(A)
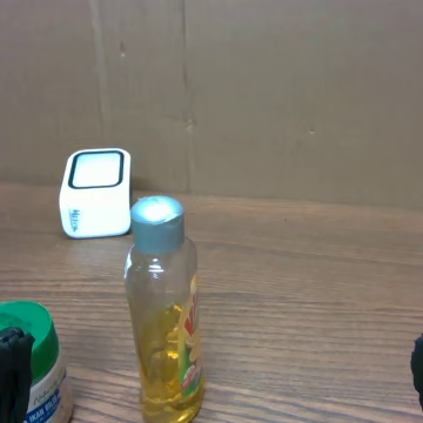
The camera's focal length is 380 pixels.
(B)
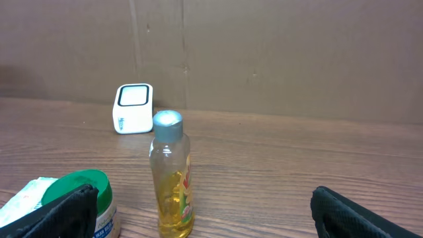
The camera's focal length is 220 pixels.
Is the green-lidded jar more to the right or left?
left
